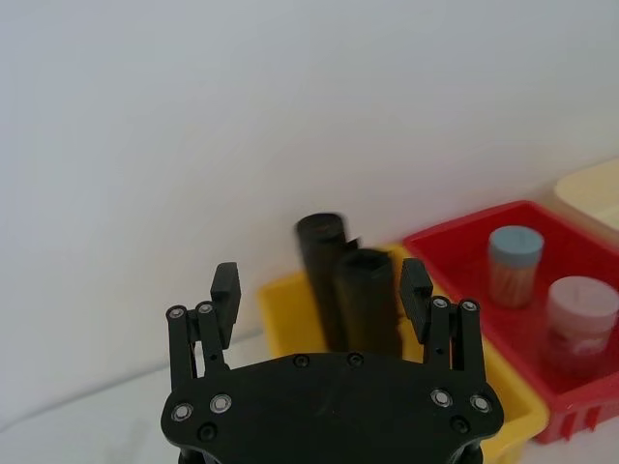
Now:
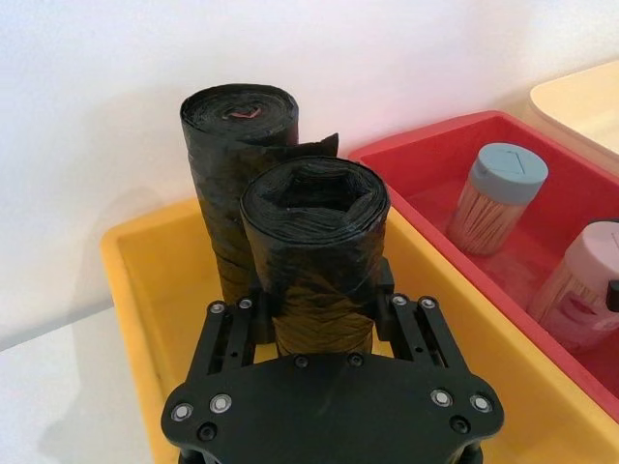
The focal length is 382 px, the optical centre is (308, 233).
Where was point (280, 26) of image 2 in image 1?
[349, 175]
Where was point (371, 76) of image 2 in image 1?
[413, 191]
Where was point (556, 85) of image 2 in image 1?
[584, 174]
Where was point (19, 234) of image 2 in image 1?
hidden
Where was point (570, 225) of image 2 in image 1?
hidden
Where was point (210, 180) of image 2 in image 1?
[308, 259]
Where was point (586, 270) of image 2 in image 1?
[554, 310]
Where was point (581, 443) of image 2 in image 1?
[517, 407]
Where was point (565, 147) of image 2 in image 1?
[576, 225]
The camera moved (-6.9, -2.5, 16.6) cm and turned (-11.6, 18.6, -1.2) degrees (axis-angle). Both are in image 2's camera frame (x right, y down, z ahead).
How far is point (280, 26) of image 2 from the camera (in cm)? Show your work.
Same point in image 1: (349, 175)
Lens distortion: small
With the camera's turn undone = (349, 175) rotated by (11.6, -18.6, 1.2) degrees = (224, 89)
Disparity in y = 89 - 26 = 63 px
Pixels from centre = 89 - 233 = -144 px
Depth = (focal length × move down - pixels from centre × move ahead) / disparity = (382 × (-2.5) - (-144) × 16.6) / 63 = (-955 - (-2390.4)) / 63 = 1435.4 / 63 = 22.8 cm
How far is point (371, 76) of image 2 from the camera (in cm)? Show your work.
Same point in image 1: (413, 191)
Lens distortion: small
With the camera's turn undone = (413, 191) rotated by (11.6, -18.6, 1.2) degrees = (289, 113)
Disparity in x = 289 - 371 = -82 px
Pixels from centre = 289 - 308 = -19 px
Depth = (focal length × move right - pixels from centre × move ahead) / disparity = (382 × (-6.9) - (-19) × 16.6) / (-82) = (-2635.8 - (-315.4)) / (-82) = -2320.4 / (-82) = 28.3 cm
